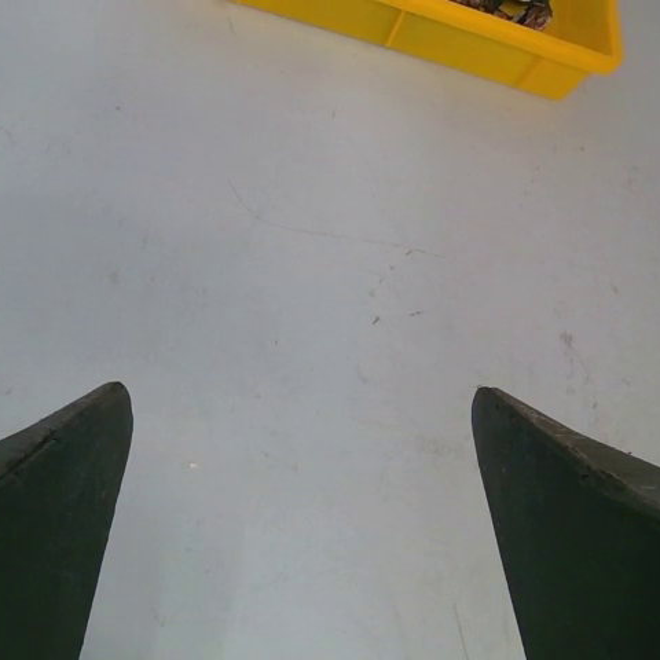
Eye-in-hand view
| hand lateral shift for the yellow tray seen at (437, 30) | right by 10.9 cm |
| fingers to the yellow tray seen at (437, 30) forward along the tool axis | 40.3 cm |
